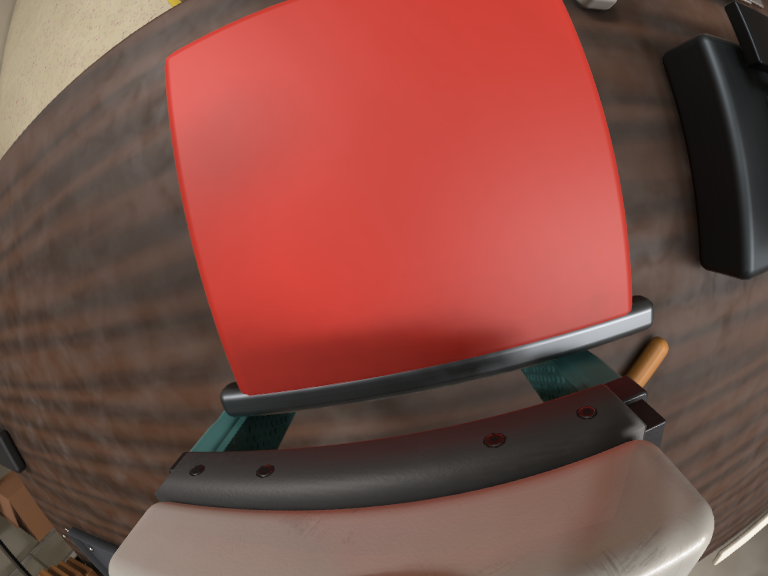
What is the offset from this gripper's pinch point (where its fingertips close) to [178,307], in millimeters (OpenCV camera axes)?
(-166, -17, 44)

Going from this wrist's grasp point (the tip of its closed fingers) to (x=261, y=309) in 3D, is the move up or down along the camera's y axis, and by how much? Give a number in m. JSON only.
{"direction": "up", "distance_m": 0.026}

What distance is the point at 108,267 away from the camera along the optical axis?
0.225 m

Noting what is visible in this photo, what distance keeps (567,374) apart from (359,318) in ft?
0.219

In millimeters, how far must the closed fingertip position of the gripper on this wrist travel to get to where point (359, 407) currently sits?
79

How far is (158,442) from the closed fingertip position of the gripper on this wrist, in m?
0.273

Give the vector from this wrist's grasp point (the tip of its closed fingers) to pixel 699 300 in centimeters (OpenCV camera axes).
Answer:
(26.0, -2.2, 1.9)

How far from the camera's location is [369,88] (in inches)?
3.28

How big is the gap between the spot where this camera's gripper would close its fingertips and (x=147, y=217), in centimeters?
21.1

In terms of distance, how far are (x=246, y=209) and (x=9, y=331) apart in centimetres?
50.7

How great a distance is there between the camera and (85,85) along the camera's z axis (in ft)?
0.624

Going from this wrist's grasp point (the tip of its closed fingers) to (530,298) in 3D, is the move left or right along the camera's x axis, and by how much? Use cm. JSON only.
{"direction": "right", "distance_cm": 3.4}

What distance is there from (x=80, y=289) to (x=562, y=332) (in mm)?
369

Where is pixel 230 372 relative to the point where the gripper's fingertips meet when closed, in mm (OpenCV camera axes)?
(-126, 32, 53)

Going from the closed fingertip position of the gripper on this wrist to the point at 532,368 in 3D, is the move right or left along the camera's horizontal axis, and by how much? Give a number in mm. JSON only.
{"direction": "right", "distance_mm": 51}

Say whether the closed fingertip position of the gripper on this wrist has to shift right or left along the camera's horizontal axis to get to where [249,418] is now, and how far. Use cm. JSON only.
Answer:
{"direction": "left", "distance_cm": 6.0}

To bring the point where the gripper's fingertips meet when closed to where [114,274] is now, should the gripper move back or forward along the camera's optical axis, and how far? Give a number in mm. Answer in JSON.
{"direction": "forward", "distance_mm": 43}

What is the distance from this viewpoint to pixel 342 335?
99mm

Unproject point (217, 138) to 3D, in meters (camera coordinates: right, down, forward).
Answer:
(-0.051, -0.045, 0.088)

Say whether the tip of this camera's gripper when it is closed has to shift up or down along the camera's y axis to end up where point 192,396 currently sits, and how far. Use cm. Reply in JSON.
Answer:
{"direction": "down", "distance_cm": 5.9}
